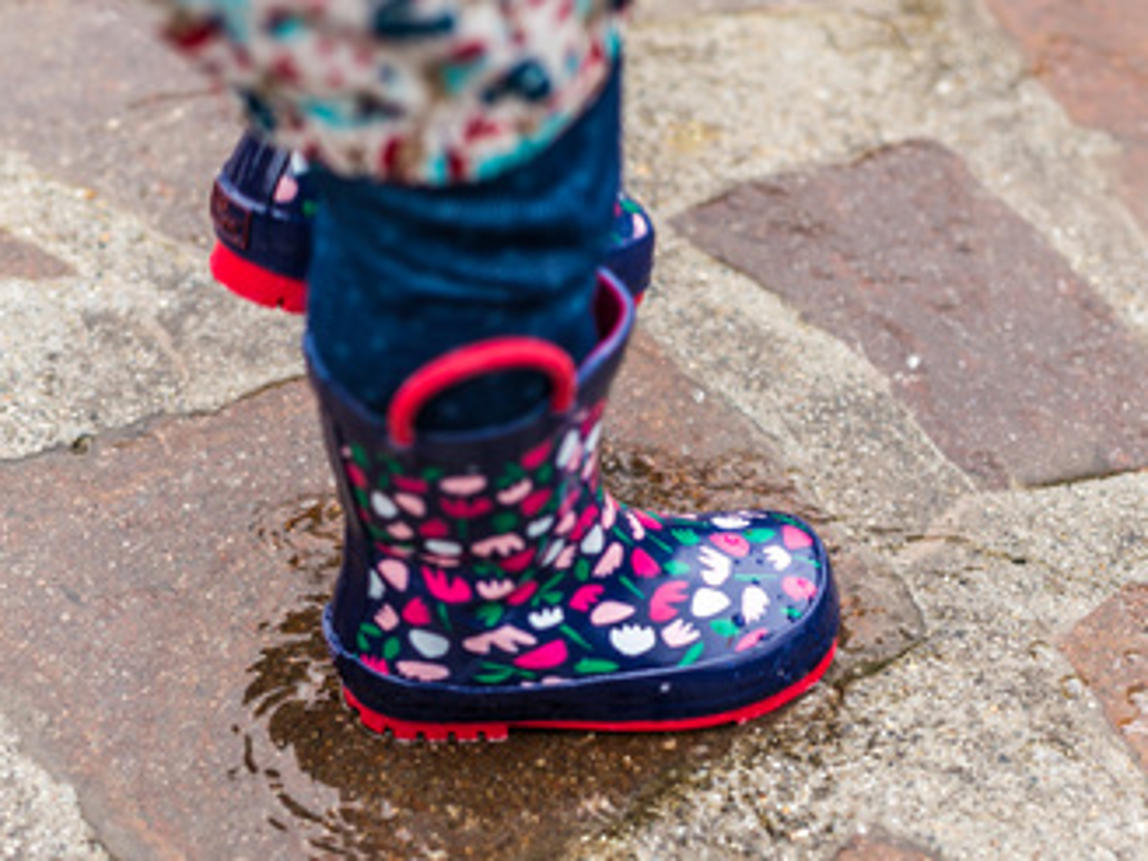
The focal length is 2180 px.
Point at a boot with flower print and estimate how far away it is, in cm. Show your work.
Location: (554, 568)
Edges: (344, 505), (827, 659)
Apparent size = sqrt((827 - 344)**2 + (659 - 505)**2) = 507 px
Real size ~ 17.5 cm
Distance = focal length * real size / apparent size = 2180 * 17.5 / 507 = 75.2 cm
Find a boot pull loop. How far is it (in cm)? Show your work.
Location: (470, 369)
Edges: (390, 404), (572, 358)
Apparent size = sqrt((572 - 390)**2 + (404 - 358)**2) = 188 px
Real size ~ 5.6 cm
Distance = focal length * real size / apparent size = 2180 * 5.6 / 188 = 64.9 cm
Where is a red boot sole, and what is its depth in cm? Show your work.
Location: (572, 722)
Edges: (365, 726), (824, 673)
Apparent size = sqrt((824 - 365)**2 + (726 - 673)**2) = 462 px
Real size ~ 16.3 cm
Distance = focal length * real size / apparent size = 2180 * 16.3 / 462 = 76.9 cm
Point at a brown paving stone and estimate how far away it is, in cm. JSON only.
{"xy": [953, 313], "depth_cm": 95.1}
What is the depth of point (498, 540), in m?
0.697
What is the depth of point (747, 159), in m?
1.026
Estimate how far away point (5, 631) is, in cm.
78.8
